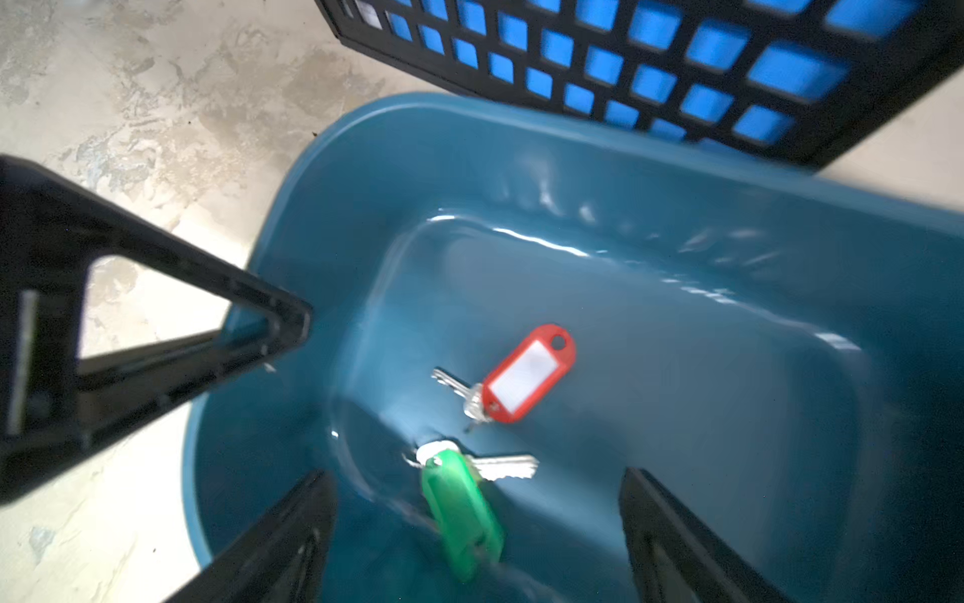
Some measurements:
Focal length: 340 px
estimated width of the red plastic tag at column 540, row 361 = 0.9 inches
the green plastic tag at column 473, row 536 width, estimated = 0.9 inches
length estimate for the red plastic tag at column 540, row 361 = 2.1 inches
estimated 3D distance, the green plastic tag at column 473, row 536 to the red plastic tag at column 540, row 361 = 3.0 inches
